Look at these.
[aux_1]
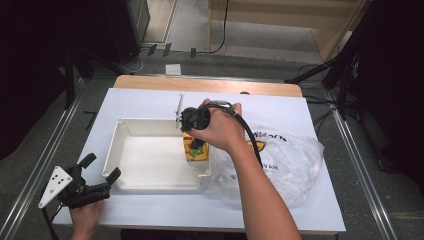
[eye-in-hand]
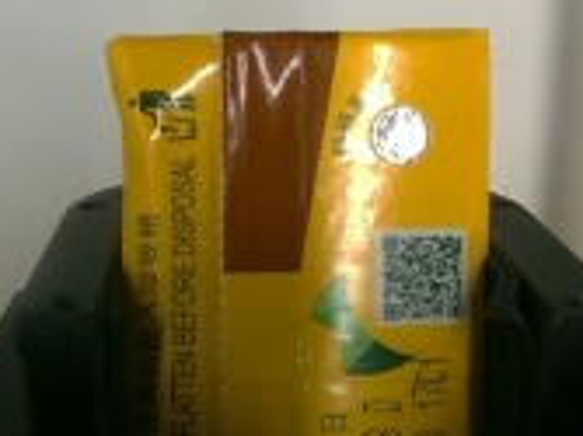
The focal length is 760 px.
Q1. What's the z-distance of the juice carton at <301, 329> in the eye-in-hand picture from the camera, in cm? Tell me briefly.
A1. 8.3 centimetres from the camera.

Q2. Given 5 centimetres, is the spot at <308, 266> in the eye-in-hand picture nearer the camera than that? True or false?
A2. False

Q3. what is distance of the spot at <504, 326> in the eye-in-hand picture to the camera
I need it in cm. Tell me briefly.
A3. The spot at <504, 326> in the eye-in-hand picture sits about 8.3 centimetres away.

